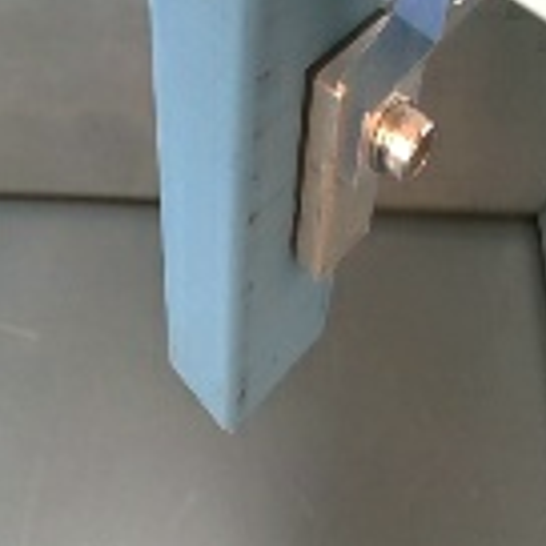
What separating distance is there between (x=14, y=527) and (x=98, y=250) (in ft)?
0.41

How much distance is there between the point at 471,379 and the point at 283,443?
9.7cm

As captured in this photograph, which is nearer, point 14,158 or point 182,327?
point 182,327

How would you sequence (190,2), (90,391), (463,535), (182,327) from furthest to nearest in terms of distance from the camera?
(90,391), (463,535), (182,327), (190,2)

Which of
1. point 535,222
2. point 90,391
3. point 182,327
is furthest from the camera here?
point 535,222

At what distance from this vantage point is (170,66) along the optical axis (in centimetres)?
11.7

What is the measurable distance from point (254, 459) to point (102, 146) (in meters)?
0.16

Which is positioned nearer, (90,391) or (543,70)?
(90,391)

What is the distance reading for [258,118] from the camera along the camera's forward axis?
0.11 m

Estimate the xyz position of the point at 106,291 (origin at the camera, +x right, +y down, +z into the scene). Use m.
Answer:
(-0.092, 0.008, 0.344)

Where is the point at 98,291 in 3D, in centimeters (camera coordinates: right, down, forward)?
(-9.7, 0.8, 34.4)

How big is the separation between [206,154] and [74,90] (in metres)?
0.26

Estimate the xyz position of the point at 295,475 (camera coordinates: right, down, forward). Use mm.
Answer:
(10, 72, 294)

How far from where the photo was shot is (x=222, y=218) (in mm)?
126

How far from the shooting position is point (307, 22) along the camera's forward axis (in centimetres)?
10.8

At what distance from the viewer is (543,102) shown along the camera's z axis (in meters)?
0.34

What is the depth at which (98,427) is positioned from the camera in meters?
0.31

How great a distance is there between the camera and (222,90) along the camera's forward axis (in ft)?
0.36

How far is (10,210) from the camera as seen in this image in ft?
1.22

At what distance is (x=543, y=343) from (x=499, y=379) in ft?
0.10

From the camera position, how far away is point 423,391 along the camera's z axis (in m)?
0.31

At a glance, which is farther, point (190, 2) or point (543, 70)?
point (543, 70)

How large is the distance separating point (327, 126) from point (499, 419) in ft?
0.74
